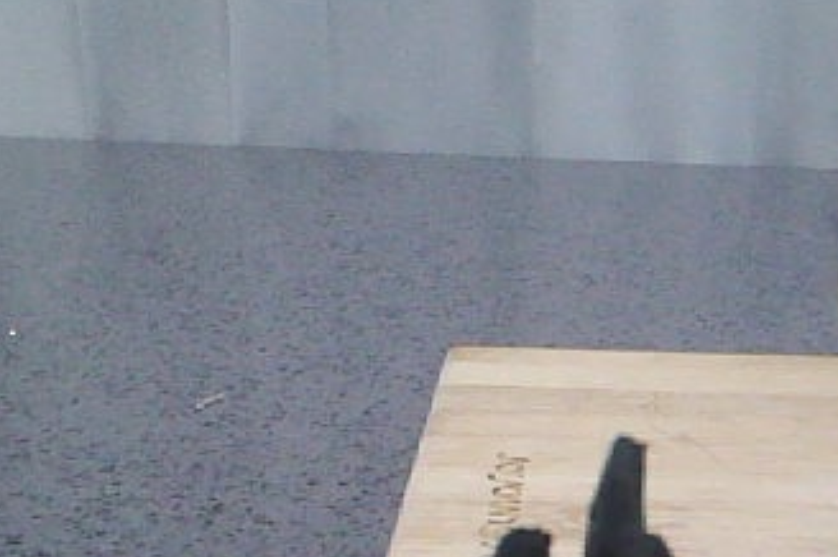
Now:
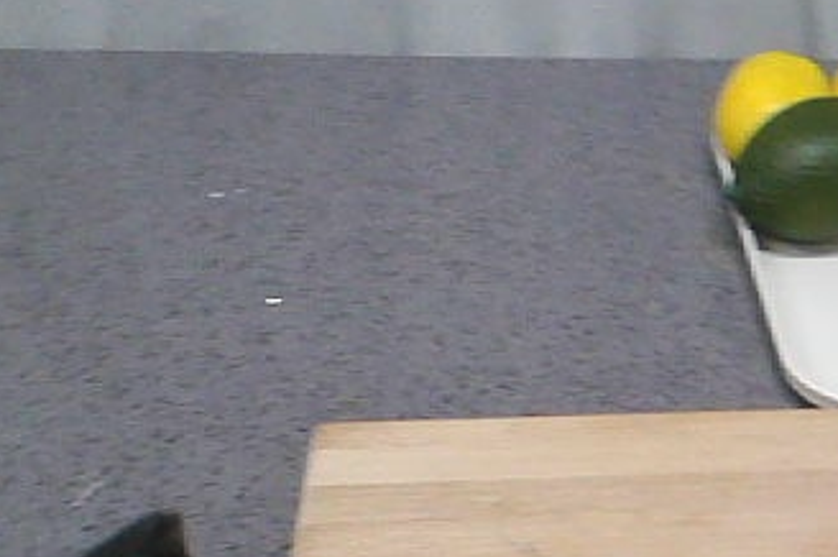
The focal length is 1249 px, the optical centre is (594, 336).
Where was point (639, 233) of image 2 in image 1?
[774, 265]
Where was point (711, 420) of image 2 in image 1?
out of view
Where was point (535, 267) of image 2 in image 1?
[668, 282]
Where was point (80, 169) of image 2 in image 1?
[216, 209]
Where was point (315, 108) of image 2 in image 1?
[444, 182]
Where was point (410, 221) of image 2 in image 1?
[539, 249]
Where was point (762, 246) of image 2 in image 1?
out of view
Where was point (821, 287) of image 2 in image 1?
out of view
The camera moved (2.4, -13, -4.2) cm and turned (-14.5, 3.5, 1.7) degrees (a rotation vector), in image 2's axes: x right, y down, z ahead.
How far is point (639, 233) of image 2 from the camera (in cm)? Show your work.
In image 1: (774, 265)
Lens distortion: small
With the camera's turn undone = (774, 265) rotated by (14.5, -3.5, -1.7) degrees = (696, -67)
Shift in y = -67 - 233 = -300 px
Pixels from centre = -67 - 336 = -403 px
Depth = (focal length × move down - pixels from centre × move ahead) / shift = (1249 × (-13) - (-403) × (-4.2)) / (-300) = (-16237 - 1692.6) / (-300) = -17929.6 / (-300) = 59.8 cm
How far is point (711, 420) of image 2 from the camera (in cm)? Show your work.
In image 1: out of view, so can't triangulate
Depth by eye ≈ 45.5 cm
